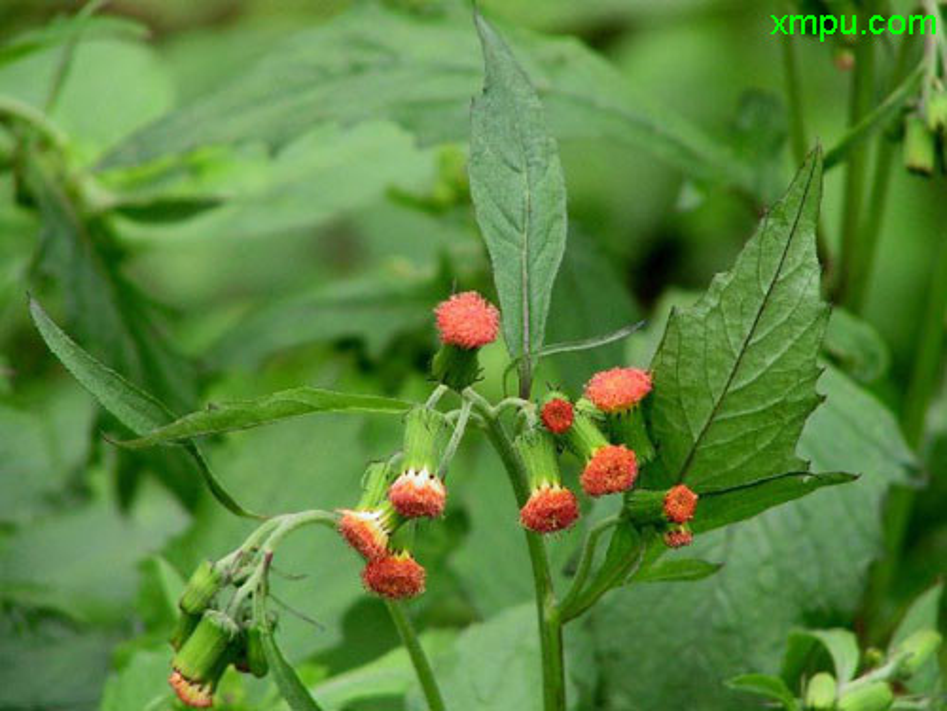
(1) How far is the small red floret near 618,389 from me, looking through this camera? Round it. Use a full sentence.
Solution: The depth of the small red floret near 618,389 is 26 cm.
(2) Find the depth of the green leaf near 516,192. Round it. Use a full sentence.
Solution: The depth of the green leaf near 516,192 is 27 cm.
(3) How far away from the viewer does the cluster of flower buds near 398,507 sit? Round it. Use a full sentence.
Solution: The camera's distance to the cluster of flower buds near 398,507 comes out to 25 cm.
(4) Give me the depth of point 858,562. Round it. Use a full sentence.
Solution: The estimated depth of point 858,562 from the camera is 34 cm.
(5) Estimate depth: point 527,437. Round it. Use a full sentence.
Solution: Point 527,437 sits 26 cm from the camera.
